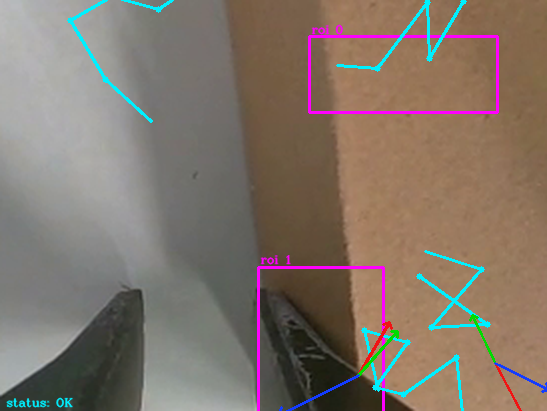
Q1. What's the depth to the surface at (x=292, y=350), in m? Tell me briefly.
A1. Depth: 0.113 meters.

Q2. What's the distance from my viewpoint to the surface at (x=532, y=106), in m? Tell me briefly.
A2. Maybe 0.170 meters.

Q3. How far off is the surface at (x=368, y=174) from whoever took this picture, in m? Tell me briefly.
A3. Roughly 0.154 meters from the viewpoint.

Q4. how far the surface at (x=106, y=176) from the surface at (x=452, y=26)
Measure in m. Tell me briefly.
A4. Just about 0.073 meters.

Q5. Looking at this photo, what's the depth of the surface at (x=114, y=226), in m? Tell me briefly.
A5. Around 0.148 meters.

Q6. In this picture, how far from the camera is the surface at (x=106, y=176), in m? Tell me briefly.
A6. Maybe 0.145 meters.

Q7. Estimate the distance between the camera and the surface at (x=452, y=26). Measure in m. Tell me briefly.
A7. 0.158 meters.

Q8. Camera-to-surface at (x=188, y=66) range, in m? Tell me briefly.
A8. It's 0.145 meters away.

